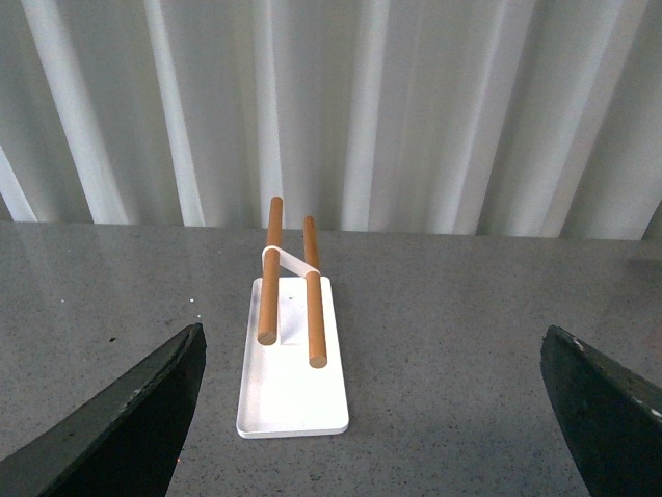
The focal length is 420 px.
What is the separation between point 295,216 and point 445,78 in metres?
0.328

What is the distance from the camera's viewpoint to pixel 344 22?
0.582 metres

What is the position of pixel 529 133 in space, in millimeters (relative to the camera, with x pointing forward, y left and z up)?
(675, -324, 187)

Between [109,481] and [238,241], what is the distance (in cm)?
64.9

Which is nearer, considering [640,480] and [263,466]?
[640,480]

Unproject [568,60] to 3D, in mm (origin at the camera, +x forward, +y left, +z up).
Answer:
(603, -347, 273)

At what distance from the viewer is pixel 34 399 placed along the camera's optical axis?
0.409 meters

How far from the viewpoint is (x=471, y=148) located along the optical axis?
65.2 cm

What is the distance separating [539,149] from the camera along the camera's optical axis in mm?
676

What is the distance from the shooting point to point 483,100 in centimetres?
61.1

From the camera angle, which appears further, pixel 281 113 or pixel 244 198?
pixel 244 198

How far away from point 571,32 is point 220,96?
519 mm

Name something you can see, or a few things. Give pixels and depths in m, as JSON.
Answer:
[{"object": "desktop", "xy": [447, 343], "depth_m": 0.499}]

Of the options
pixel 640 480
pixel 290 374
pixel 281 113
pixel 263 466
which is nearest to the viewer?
pixel 640 480

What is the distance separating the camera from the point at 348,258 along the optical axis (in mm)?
665

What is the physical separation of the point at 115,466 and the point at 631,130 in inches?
32.72

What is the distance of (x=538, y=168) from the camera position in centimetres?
68.9

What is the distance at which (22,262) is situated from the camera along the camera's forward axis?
0.621 meters
